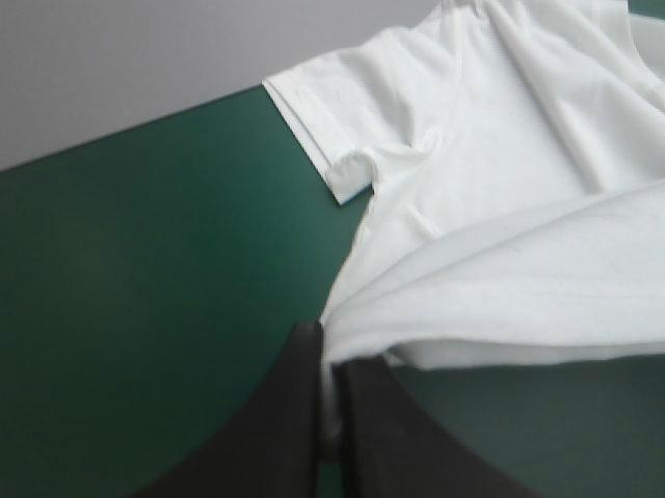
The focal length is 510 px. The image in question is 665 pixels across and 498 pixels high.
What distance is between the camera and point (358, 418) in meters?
0.078

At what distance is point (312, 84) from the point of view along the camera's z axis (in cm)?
40.3

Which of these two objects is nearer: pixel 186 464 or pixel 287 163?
pixel 186 464

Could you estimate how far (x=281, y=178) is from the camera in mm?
376

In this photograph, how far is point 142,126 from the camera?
0.405 metres

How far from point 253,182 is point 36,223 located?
0.540 ft

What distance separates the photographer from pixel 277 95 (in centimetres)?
40.1

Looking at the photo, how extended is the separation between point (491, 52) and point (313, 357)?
14.04 inches

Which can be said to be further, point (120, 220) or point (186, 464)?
point (120, 220)

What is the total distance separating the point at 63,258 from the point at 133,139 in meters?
0.103

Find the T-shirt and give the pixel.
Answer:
(499,238)

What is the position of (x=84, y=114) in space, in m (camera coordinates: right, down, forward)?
(-0.194, -0.087, 0.413)

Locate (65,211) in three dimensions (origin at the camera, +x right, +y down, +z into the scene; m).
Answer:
(-0.196, -0.009, 0.387)

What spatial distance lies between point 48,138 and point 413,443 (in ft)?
1.387

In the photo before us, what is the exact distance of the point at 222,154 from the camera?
0.390m

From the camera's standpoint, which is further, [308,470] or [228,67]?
[228,67]

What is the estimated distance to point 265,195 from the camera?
1.228 ft

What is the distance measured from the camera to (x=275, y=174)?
0.378 meters
